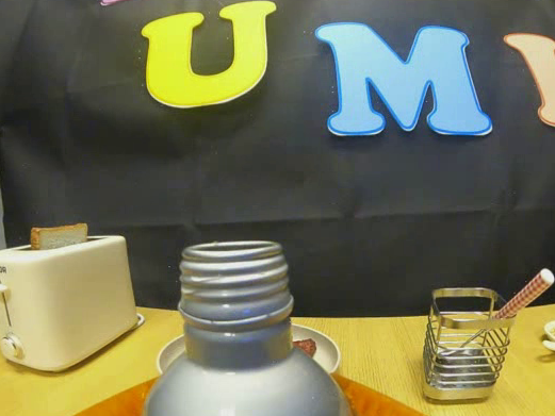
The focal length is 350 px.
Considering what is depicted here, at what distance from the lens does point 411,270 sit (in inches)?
23.65

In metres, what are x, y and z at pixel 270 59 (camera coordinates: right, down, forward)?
(-0.009, -0.361, 0.674)

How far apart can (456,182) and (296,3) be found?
0.56m

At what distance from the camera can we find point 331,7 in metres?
0.66

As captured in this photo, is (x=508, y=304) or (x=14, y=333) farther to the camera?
(x=14, y=333)

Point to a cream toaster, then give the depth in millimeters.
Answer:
[60, 300], 351 millimeters

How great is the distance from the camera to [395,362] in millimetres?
332

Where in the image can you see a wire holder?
(459, 348)

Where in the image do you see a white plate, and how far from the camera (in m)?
(323, 348), 0.349 m

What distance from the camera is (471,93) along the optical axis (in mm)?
595

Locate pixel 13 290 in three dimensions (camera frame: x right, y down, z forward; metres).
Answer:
(-0.320, 0.107, 0.324)

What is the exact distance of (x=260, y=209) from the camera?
0.66 metres

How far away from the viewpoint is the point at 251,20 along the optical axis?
0.68 meters

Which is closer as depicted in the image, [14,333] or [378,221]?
[14,333]

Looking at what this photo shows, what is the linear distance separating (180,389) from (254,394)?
2.0 centimetres

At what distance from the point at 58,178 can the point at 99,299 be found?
51.8 centimetres

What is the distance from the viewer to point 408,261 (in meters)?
0.60

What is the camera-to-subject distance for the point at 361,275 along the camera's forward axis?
2.027ft

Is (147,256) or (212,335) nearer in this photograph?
(212,335)

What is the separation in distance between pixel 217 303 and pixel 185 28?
0.85 m
